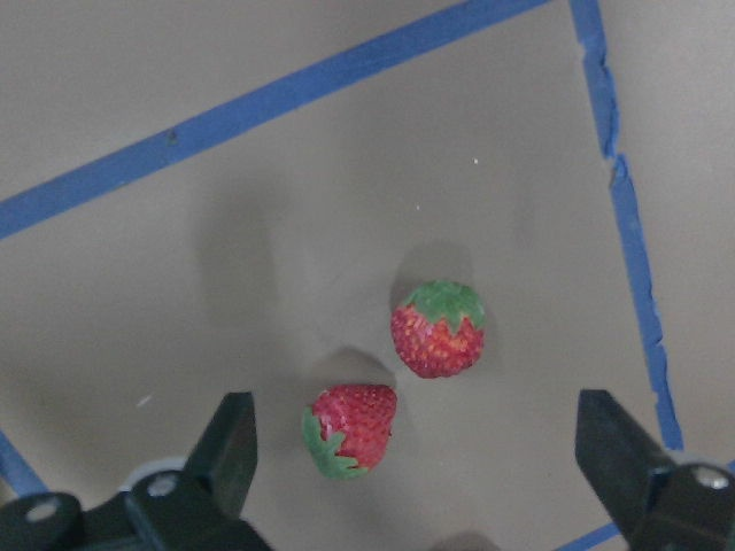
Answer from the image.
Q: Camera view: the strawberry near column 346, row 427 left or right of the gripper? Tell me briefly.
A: Left, no doubt.
